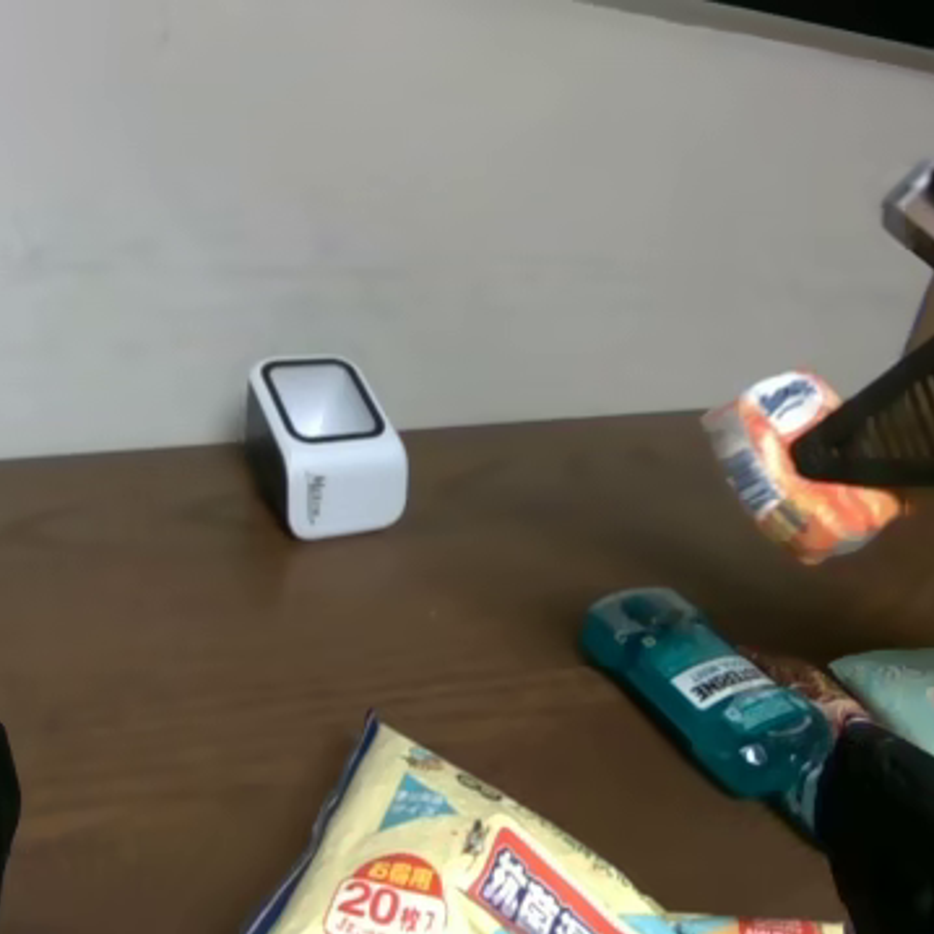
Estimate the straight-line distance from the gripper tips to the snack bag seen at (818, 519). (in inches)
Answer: 11
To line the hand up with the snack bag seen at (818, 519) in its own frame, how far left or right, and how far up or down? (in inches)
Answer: 6 to the right, then 4 down
